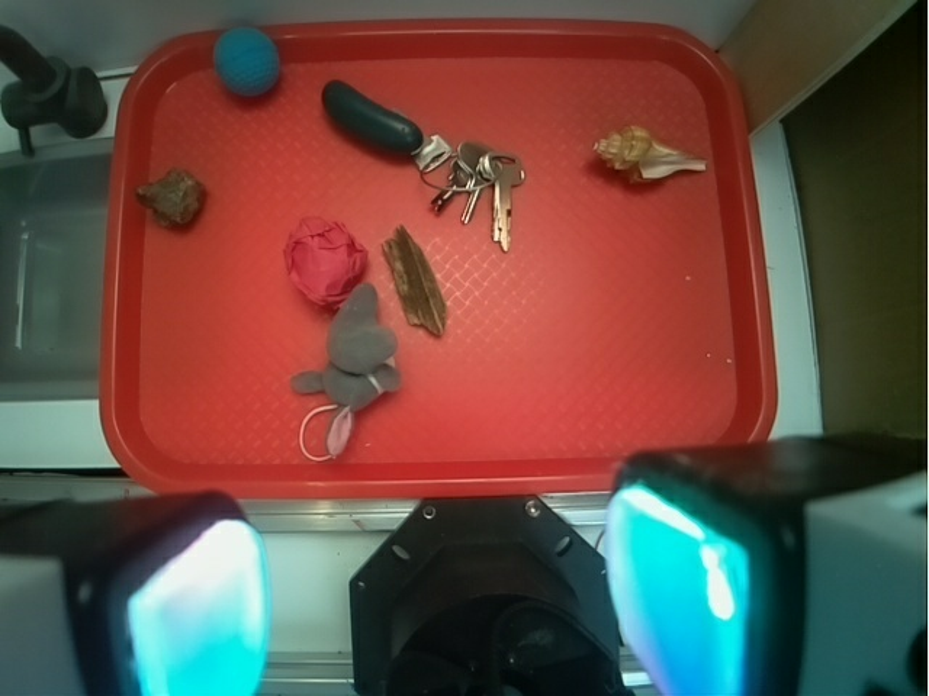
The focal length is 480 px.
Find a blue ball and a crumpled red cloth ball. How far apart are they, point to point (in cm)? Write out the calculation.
Blue ball: at (248, 61), depth ≈ 28.4 cm
Crumpled red cloth ball: at (322, 263), depth ≈ 27.7 cm
Difference across the image ≈ 13.8 cm
Depth difference = 28.4 - 27.7 = 0.7 cm
Distance = √(difference across the image² + depth difference²) = √(13.8² + 0.7²) = 13.8 cm
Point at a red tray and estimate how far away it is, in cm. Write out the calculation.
Location: (608, 406)
Opposite edges: (106, 265), (761, 250)
Size in pixels = √((761 - 106)² + (265 - 250)²) = 655 px
Real size ≈ 41.1 cm
Depth = focal length × real size / size in pixels = 480 × 41.1 / 655 = 30.1 cm
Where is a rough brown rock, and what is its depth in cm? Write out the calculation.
Location: (170, 195)
Opposite edges: (157, 178), (194, 220)
Size in pixels = √((194 - 157)² + (220 - 178)²) = 56 px
Real size ≈ 3.5 cm
Depth = focal length × real size / size in pixels = 480 × 3.5 / 56 = 30.0 cm
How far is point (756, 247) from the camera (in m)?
0.291
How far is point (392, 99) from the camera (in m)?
0.309
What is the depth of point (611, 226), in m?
0.305
